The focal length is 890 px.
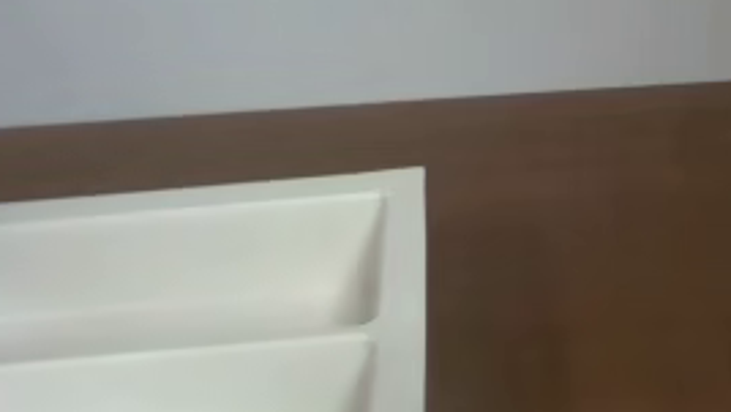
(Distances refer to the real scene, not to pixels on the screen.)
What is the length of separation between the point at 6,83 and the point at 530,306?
424 millimetres

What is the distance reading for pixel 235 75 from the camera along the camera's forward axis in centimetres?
63.0

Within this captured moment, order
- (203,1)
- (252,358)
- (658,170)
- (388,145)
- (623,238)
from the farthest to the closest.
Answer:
(203,1), (388,145), (658,170), (623,238), (252,358)

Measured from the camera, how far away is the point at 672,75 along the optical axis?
59.1 centimetres

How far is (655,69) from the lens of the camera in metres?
0.590

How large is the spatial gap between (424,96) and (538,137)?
10.3 cm

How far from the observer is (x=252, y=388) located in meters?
0.338

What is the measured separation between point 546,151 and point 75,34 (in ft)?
1.070

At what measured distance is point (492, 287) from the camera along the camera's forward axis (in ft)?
1.389

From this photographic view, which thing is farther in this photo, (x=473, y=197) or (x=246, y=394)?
(x=473, y=197)

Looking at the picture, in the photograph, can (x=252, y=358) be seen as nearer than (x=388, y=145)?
Yes

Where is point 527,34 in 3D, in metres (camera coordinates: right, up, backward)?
(0.111, 0.117, -0.589)

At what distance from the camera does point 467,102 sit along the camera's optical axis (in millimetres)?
611

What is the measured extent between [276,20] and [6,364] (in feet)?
1.064

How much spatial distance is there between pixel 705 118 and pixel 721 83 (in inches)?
2.35

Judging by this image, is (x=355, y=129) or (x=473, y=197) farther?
(x=355, y=129)

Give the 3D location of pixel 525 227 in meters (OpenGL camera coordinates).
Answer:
(0.086, -0.012, -0.465)

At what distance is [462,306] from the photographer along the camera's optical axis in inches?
16.30

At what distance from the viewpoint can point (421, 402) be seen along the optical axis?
0.289 meters

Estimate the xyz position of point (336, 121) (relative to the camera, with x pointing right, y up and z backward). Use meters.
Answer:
(-0.017, 0.057, -0.610)

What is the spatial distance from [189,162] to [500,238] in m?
0.221

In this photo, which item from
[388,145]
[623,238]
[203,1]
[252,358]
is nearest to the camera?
[252,358]

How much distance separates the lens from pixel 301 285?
1.433 feet
